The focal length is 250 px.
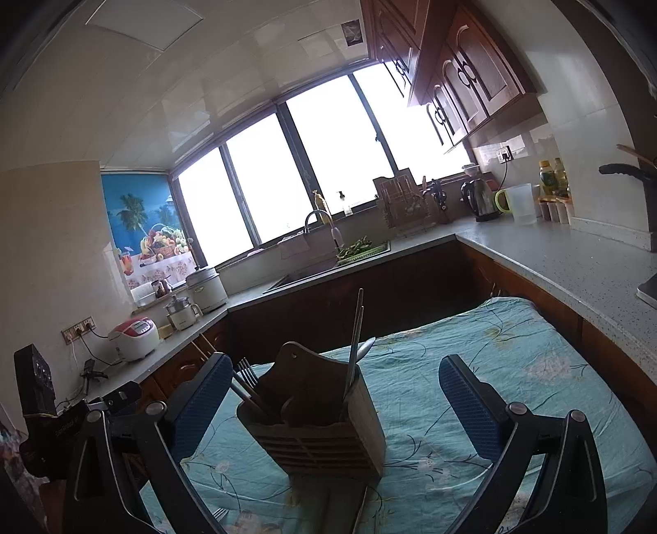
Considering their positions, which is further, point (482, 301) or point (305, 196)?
point (305, 196)

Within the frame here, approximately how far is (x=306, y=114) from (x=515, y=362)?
2193 millimetres

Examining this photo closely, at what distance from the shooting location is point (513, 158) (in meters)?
1.062

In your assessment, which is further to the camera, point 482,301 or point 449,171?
point 449,171

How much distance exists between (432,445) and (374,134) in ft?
6.692

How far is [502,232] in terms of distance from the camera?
83.3 cm

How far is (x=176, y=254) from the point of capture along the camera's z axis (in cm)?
203.4

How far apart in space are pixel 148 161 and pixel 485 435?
269.4 centimetres

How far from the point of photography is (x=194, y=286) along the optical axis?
160.3cm

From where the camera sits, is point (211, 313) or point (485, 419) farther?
point (211, 313)

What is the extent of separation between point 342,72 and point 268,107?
709 mm

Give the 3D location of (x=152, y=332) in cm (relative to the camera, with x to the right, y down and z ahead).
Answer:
(-101.1, 28.5, 113.2)

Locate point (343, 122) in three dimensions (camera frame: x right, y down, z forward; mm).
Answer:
(83, -1292, 1760)

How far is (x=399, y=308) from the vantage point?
1.318 meters

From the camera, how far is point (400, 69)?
3.653 ft

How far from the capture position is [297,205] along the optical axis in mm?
2035

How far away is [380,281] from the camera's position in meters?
1.295

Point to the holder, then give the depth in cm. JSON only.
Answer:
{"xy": [316, 427], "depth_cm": 23.4}
